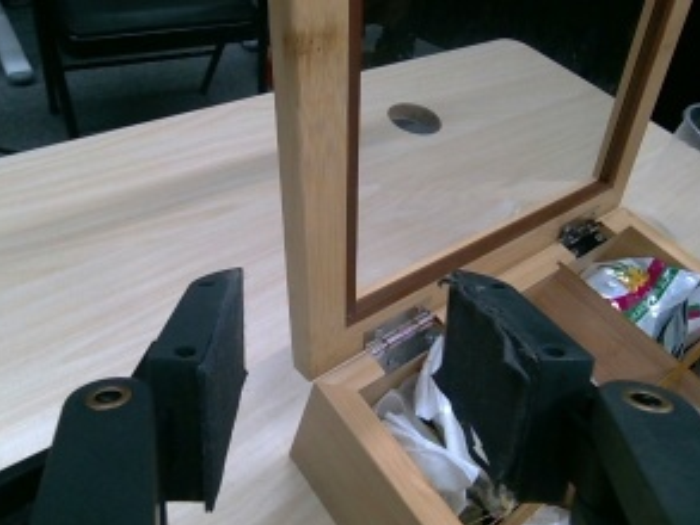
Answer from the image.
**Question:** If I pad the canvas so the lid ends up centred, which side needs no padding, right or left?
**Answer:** left

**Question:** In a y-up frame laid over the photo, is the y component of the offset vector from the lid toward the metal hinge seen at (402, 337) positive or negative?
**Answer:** negative

